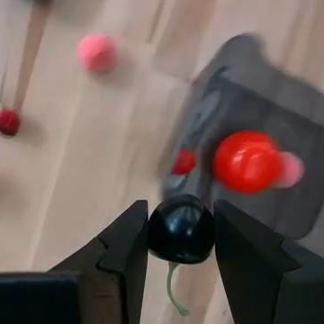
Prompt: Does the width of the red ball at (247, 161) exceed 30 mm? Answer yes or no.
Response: Yes

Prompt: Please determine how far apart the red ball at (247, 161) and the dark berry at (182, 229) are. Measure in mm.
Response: 157

